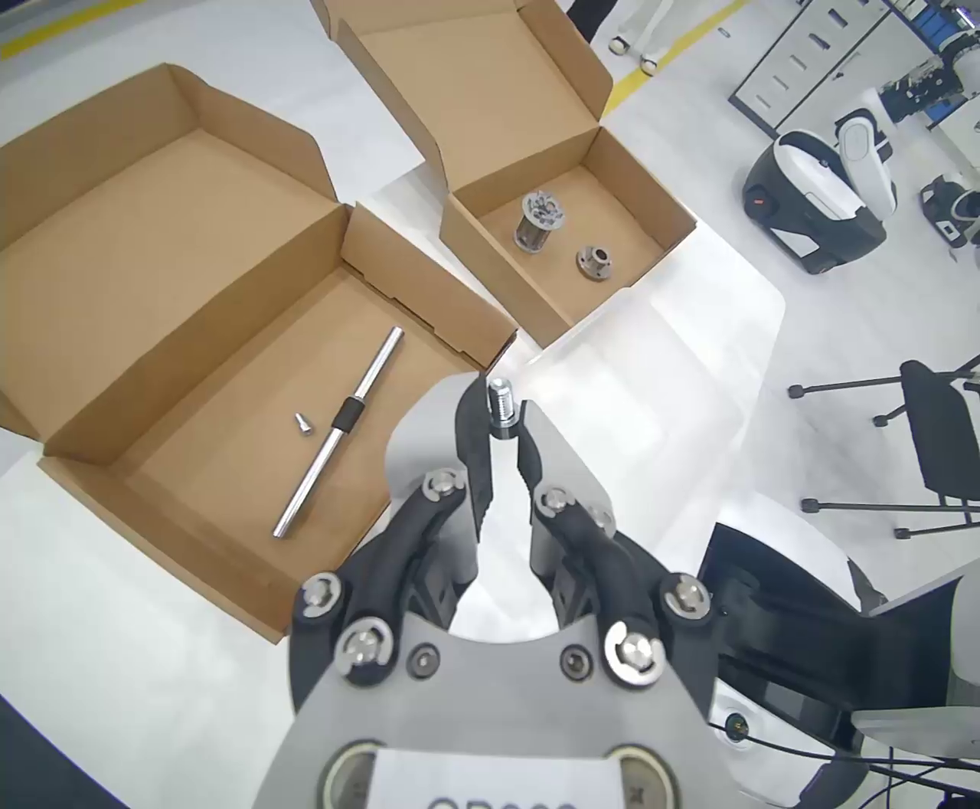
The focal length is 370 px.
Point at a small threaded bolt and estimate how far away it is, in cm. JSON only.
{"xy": [501, 408], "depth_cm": 13.3}
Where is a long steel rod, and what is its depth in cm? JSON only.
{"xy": [334, 443], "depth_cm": 34.2}
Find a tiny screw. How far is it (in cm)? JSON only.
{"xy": [304, 424], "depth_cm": 34.1}
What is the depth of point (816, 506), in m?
1.37
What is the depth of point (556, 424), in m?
0.44
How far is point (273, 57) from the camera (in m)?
1.27
